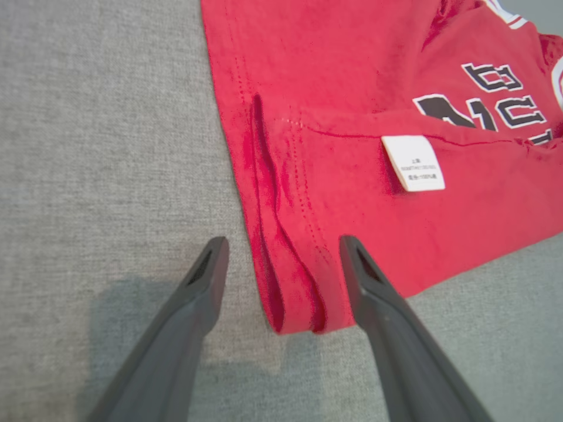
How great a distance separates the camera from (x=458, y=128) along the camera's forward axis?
175 millimetres

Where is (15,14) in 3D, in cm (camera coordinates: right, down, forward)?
(-10.2, -7.5, 10.4)

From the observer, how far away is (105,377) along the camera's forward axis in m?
0.10

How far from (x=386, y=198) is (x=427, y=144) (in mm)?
44

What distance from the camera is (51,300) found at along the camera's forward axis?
0.09 meters

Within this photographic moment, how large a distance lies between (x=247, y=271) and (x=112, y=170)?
64mm

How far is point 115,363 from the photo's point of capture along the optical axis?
0.10 m

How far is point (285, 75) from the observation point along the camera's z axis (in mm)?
141

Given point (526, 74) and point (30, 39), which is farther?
point (526, 74)

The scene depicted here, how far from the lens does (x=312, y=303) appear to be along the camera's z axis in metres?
0.12

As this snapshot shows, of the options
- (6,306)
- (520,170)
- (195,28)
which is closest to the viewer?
(6,306)

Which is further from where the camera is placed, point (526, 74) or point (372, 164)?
point (526, 74)

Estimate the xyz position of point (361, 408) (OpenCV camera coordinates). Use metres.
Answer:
(0.036, 0.088, 0.127)

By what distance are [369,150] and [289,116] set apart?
4.6 centimetres

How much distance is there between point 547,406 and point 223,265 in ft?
0.80

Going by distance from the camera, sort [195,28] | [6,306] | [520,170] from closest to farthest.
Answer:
[6,306] → [195,28] → [520,170]

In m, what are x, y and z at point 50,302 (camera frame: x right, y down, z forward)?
(-0.075, 0.030, 0.094)

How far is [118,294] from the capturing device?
10.1 cm

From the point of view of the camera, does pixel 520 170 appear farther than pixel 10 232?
Yes

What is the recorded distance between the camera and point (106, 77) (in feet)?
0.37

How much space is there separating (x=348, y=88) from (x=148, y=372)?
0.500ft

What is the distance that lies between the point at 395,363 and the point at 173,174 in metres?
0.10

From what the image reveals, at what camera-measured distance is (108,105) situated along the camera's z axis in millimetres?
111
